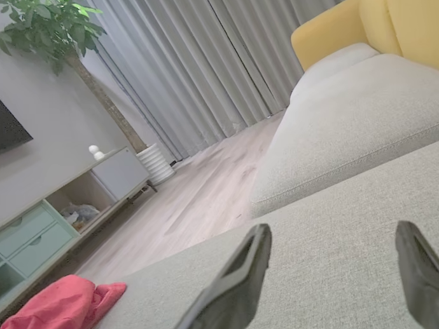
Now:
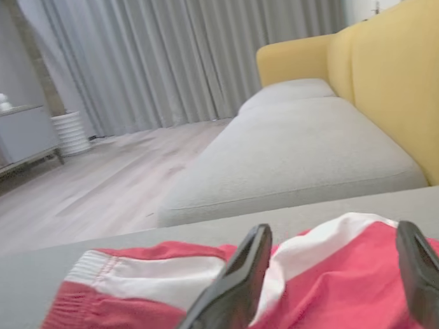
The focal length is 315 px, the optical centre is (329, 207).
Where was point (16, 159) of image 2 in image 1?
[119, 197]
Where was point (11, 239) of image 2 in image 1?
[135, 262]
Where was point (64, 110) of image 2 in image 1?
[144, 145]
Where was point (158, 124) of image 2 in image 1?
[222, 135]
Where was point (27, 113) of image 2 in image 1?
[116, 156]
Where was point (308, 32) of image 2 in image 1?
[335, 0]
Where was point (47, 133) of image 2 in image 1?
[137, 168]
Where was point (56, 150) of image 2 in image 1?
[148, 181]
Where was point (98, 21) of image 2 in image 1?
[149, 58]
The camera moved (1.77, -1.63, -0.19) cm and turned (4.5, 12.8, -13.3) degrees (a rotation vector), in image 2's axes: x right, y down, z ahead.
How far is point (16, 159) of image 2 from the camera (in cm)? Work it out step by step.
Same point in image 1: (119, 197)
Lens distortion: too large to triangulate
Estimated depth ≈ 210.0 cm
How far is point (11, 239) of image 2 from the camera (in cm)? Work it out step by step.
Same point in image 1: (135, 262)
Lens distortion: too large to triangulate
Estimated depth ≈ 137.3 cm
